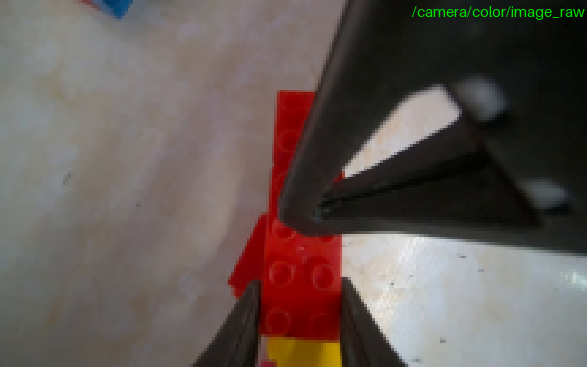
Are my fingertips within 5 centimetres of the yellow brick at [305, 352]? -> Yes.
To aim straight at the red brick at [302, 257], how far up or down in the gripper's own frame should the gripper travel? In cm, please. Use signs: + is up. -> +2.2
